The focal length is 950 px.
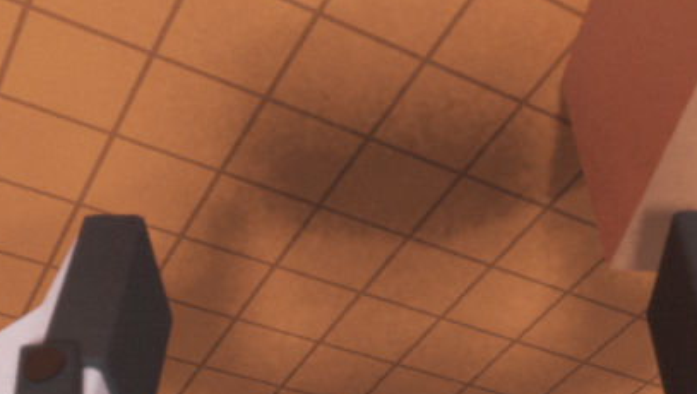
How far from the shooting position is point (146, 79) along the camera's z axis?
0.183 meters

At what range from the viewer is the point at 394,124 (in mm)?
191

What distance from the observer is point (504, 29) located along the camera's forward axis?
0.174 meters

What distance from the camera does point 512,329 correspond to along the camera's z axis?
24.2cm

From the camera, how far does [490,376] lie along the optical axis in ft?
0.843

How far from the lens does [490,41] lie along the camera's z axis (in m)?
0.176

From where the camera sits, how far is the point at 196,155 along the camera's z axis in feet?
0.646
